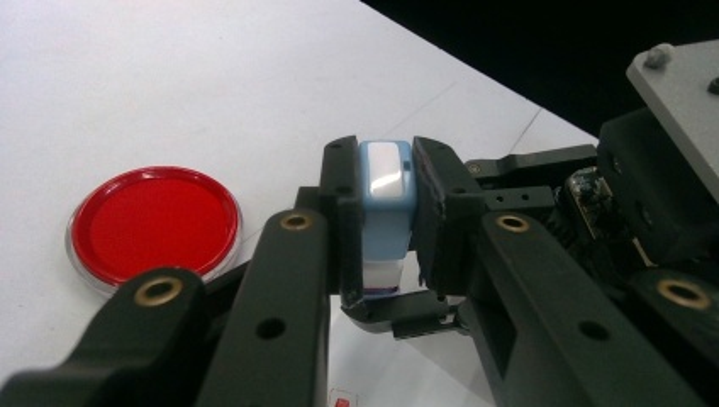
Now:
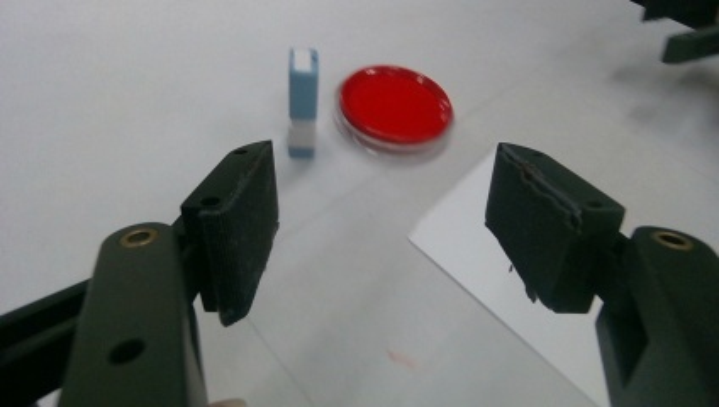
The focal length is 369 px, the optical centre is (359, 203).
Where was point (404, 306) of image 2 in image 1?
out of view
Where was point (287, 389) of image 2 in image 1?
out of view
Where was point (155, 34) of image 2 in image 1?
out of view
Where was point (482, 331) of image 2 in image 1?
out of view
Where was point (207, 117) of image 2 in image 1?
out of view
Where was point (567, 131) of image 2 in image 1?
hidden
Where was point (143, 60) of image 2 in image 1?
out of view
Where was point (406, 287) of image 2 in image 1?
out of view
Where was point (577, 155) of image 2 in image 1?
hidden
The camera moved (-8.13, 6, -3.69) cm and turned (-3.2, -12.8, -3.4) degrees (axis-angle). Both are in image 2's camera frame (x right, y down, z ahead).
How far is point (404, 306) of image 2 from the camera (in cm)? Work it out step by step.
Match in image 1: out of view, so can't triangulate
Depth by eye ≈ 17.6 cm
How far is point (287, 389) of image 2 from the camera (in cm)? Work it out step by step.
Match in image 1: out of view, so can't triangulate
Depth by eye ≈ 14.8 cm
